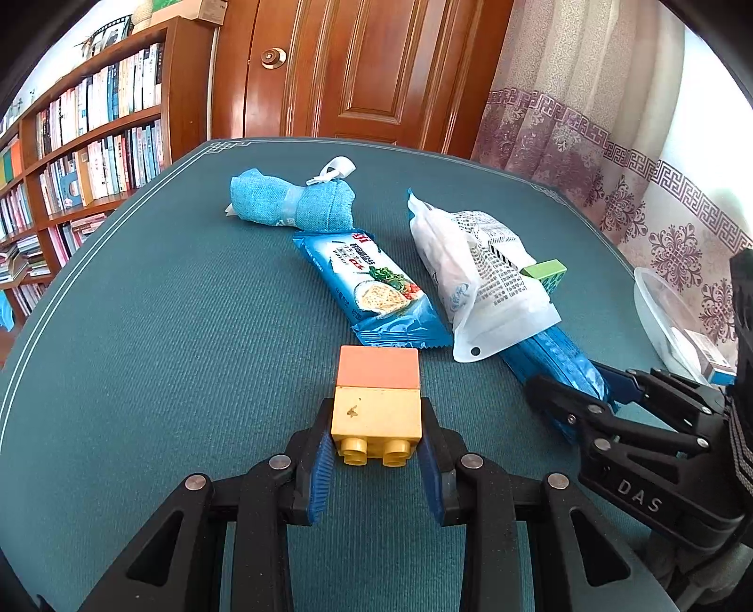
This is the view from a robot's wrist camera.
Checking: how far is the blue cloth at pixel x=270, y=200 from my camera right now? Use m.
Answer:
The z-distance from the camera to the blue cloth at pixel x=270, y=200 is 0.199 m.
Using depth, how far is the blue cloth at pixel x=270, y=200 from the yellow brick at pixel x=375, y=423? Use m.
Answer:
The Euclidean distance from the blue cloth at pixel x=270, y=200 to the yellow brick at pixel x=375, y=423 measures 0.187 m.
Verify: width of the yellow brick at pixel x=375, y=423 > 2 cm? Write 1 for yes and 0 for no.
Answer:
1
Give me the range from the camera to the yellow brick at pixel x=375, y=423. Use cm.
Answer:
The camera is separated from the yellow brick at pixel x=375, y=423 by 9.6 cm.
